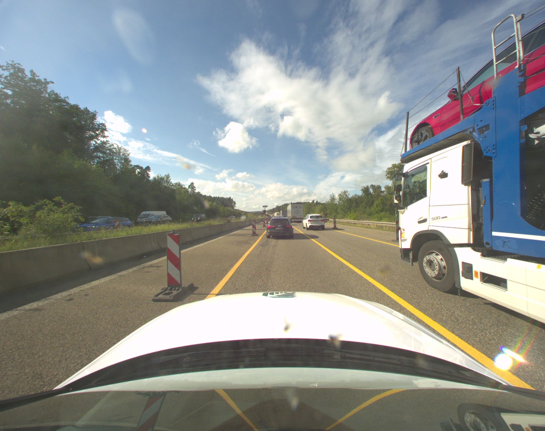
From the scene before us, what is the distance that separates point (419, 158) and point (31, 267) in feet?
30.0

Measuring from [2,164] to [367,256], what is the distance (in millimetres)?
34444

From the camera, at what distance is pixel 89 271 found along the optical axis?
5847 mm

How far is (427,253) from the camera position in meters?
4.28

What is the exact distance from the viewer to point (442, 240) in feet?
13.2

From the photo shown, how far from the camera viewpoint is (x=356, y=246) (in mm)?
9818

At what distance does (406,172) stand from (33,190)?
106ft

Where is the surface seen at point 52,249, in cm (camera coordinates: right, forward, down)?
(-568, 519, 87)

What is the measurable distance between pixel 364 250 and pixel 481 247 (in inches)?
207

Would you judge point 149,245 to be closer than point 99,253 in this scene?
No

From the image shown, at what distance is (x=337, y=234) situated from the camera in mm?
15790

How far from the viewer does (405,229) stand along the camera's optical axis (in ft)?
16.5

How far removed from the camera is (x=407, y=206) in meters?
4.99

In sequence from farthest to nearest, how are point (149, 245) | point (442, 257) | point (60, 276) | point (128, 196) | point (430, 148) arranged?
point (128, 196) > point (149, 245) > point (60, 276) > point (430, 148) > point (442, 257)

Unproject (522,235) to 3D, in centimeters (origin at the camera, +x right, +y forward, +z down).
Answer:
(320, 265, 27)

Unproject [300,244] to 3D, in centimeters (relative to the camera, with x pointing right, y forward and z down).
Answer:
(129, 1077, 157)

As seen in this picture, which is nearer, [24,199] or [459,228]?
[459,228]

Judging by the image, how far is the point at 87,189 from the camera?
30798mm

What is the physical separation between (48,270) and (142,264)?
2083 mm

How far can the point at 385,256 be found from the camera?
24.0 feet

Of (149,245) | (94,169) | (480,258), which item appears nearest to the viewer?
(480,258)

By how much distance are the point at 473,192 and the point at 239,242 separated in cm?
1023

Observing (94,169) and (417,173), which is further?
(94,169)
